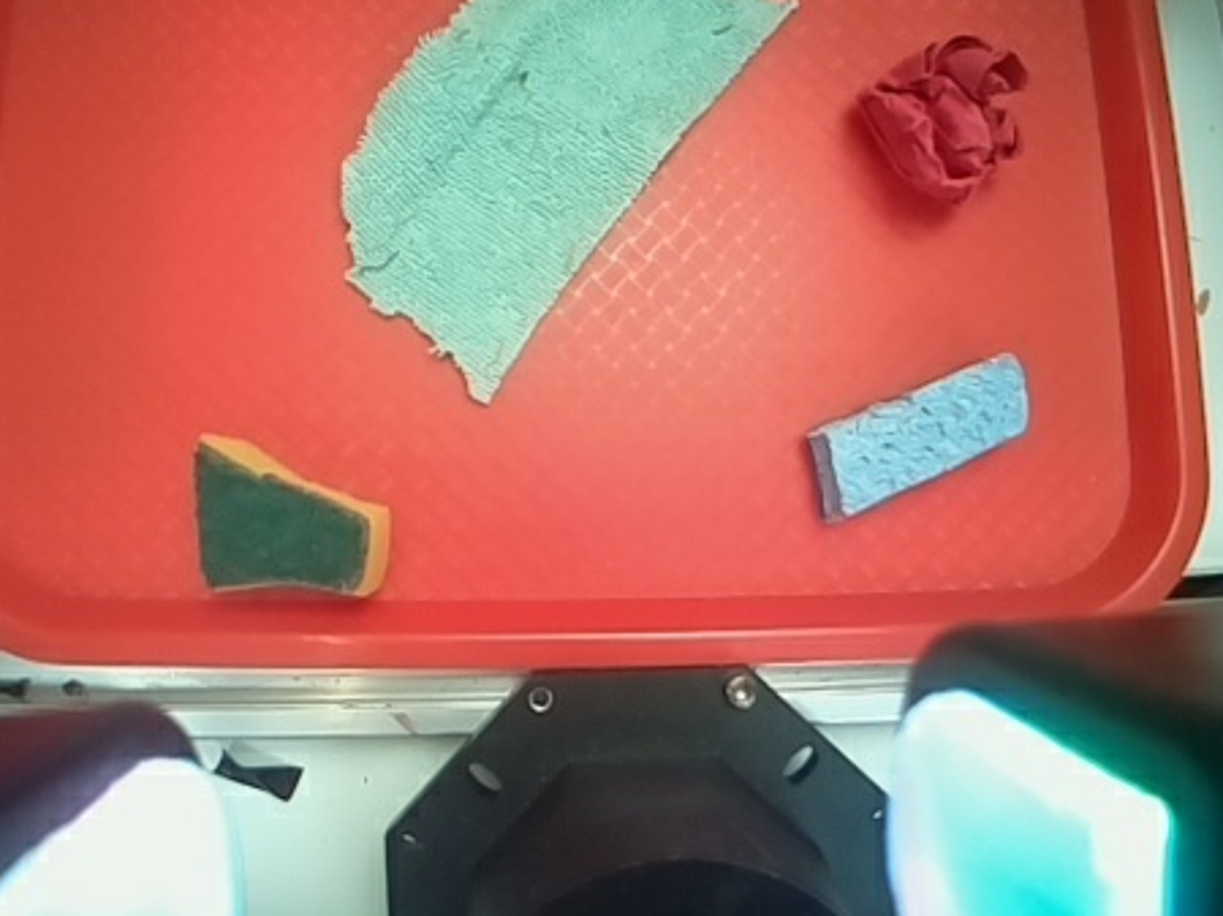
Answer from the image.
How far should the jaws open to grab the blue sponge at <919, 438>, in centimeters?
2.9
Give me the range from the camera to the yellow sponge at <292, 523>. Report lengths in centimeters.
26.5
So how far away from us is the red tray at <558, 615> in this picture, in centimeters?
28.0
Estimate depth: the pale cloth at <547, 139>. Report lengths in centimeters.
30.0
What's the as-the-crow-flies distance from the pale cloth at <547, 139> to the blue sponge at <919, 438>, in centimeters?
15.7
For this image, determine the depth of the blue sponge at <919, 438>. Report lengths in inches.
11.3
